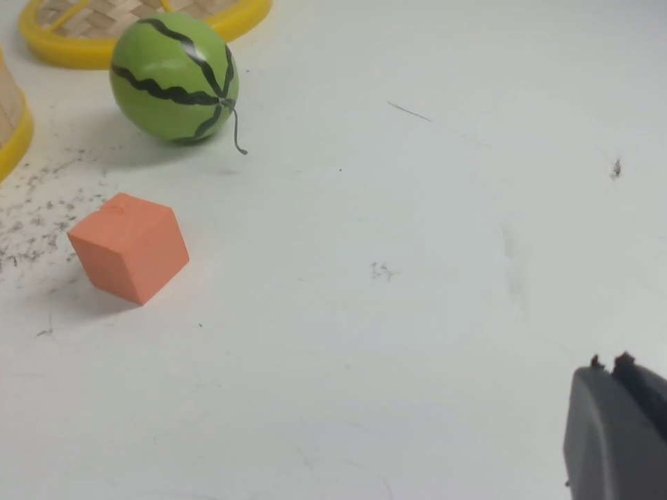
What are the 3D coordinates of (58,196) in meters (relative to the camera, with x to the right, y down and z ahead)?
(-0.163, -0.032, 0.385)

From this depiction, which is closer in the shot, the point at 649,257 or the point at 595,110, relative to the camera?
the point at 649,257

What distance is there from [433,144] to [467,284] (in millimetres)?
117

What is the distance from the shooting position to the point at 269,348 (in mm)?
275

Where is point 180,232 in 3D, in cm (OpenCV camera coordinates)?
(-7.5, -0.9, 31.4)

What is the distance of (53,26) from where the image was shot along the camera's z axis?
1.727 ft

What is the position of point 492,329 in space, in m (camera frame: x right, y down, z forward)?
(0.068, 0.034, 0.265)

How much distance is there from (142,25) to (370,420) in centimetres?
26.2

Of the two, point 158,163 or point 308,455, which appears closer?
point 308,455

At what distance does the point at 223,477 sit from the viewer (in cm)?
23.4

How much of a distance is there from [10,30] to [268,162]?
1.200 ft

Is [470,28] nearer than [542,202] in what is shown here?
No

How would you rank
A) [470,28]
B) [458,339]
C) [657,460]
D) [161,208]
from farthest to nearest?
[470,28]
[161,208]
[458,339]
[657,460]

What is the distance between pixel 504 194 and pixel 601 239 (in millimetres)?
57

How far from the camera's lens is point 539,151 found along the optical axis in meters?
0.353

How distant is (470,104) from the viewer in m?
0.400

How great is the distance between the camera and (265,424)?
0.247 meters

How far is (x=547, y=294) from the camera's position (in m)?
0.275

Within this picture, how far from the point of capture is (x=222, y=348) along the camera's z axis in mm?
279

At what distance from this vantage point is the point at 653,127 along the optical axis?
13.93 inches

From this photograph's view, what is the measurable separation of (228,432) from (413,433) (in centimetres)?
7.2

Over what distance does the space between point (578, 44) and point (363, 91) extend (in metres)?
0.155

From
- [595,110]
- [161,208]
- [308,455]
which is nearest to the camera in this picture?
[308,455]
